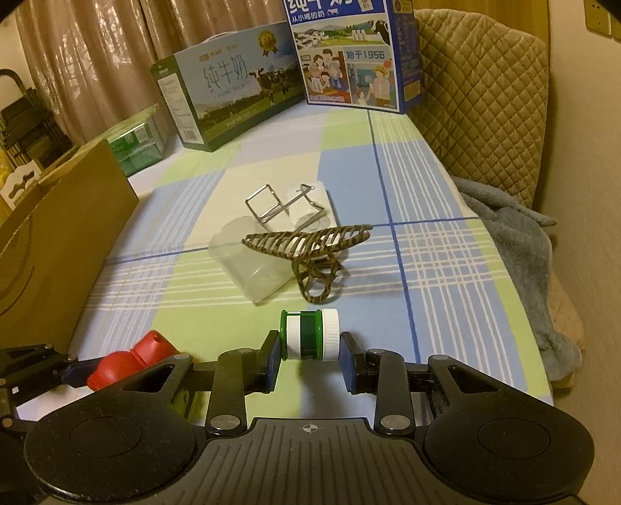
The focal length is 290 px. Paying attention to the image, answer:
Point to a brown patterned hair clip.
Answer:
(310,252)

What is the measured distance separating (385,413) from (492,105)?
687 mm

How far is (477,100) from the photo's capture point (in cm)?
47.4

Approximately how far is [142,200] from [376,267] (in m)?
0.400

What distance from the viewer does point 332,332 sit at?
14.0 cm

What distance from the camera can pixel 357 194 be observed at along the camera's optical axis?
30.2cm

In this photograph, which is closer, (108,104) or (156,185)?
(156,185)

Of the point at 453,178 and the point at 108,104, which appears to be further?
the point at 108,104

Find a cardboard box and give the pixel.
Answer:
[51,241]

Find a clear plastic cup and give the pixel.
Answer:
(248,265)

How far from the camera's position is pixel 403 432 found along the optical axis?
0.054m

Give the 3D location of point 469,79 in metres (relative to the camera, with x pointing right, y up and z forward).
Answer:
(0.336, 0.397, 0.446)

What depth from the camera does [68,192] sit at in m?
0.259

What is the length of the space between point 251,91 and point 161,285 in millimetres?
413

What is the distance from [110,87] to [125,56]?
22.3 cm

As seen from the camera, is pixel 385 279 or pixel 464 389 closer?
pixel 464 389

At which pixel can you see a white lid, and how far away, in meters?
(330,334), 0.140 meters

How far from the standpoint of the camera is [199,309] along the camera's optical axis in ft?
0.790

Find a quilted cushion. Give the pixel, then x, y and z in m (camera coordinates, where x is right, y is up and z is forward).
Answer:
[481, 97], at (0.370, 0.370, 0.467)

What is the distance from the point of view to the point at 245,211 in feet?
1.067

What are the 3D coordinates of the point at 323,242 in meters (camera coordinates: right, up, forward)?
(0.009, 0.018, 0.190)

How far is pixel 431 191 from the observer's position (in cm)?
28.4
